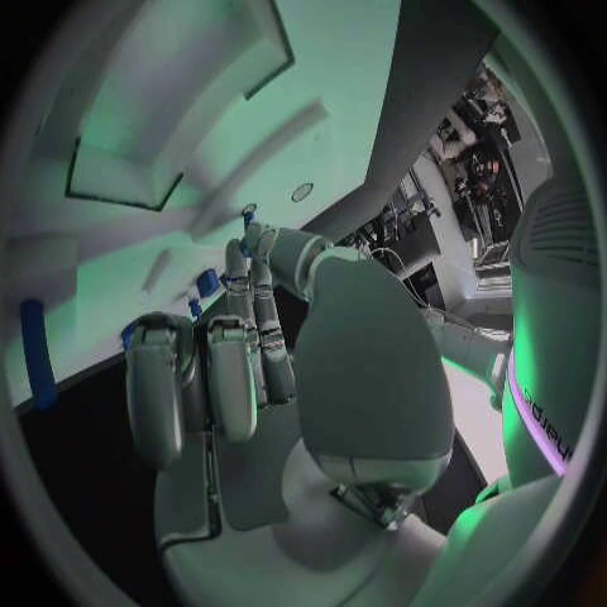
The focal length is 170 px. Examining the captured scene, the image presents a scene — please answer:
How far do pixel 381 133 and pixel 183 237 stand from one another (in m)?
0.187

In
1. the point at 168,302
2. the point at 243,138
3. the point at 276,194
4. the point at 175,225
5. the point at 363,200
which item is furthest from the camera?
the point at 363,200

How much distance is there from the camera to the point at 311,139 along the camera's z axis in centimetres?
9.3

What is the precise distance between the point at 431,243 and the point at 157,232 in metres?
1.720

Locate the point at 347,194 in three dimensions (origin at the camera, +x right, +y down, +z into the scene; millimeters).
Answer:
(69, -125, 221)

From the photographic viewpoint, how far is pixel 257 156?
8.0 centimetres

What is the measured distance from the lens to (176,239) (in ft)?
0.320

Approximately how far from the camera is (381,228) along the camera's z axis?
2.301ft

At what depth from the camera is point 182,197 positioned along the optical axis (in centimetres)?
7.4

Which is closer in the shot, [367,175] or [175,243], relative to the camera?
[175,243]

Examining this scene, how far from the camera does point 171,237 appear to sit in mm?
92

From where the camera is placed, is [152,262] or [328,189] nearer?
[152,262]

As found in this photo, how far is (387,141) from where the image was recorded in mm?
140

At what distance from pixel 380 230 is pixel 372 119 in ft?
2.324

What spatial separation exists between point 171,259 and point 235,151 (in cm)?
8.8

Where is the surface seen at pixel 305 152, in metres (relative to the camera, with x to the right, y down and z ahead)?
(0.004, -0.083, 0.101)

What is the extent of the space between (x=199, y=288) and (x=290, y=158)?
0.134 m

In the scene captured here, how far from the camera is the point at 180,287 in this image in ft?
0.516

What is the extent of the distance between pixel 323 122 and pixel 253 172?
5.1cm

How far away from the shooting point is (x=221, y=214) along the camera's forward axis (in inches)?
4.15

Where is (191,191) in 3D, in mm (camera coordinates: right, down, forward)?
(-59, -49, 75)

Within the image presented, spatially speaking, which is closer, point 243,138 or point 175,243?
point 243,138

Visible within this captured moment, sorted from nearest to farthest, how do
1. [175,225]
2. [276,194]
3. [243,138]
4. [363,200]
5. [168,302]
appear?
1. [243,138]
2. [175,225]
3. [276,194]
4. [168,302]
5. [363,200]
